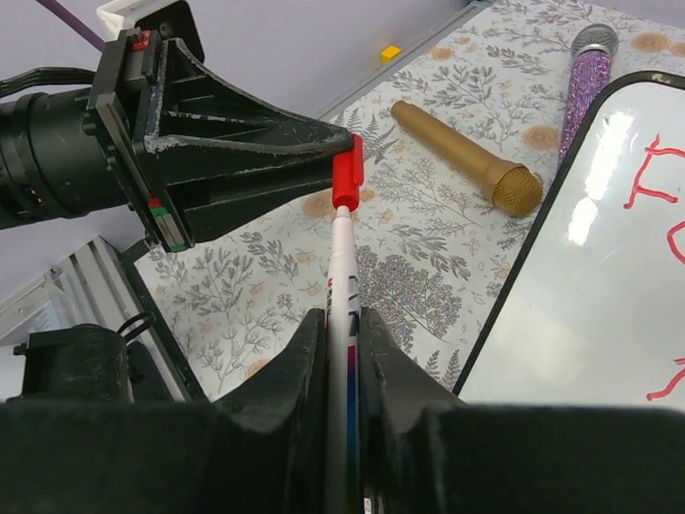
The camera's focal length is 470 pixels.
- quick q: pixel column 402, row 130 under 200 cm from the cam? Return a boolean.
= True
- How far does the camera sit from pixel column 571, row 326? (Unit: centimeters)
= 27.2
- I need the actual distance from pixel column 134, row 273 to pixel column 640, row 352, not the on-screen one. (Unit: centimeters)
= 56.1
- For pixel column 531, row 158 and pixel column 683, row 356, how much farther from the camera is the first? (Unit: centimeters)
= 28.9
